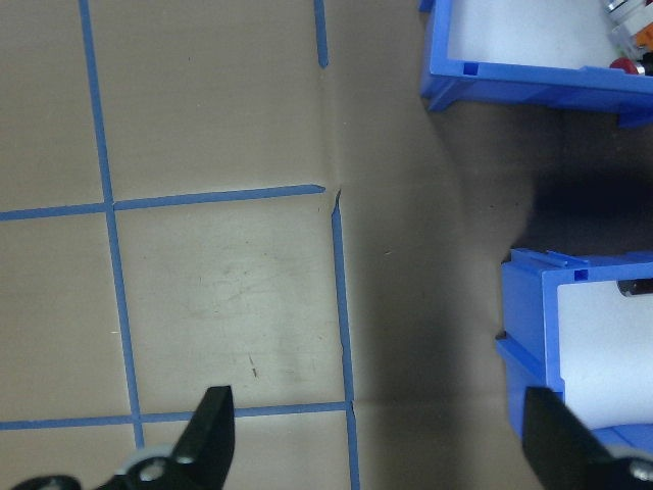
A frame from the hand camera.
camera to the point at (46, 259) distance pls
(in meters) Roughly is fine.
Approx. 0.51 meters
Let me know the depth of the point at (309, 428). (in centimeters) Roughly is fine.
Approx. 52 centimeters
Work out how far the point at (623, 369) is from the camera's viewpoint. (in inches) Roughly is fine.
Approx. 19 inches
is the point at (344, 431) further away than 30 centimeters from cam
Yes
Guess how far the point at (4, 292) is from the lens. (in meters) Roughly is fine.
Approx. 0.52 meters
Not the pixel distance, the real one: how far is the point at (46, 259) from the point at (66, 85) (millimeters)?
Approx. 187 millimeters
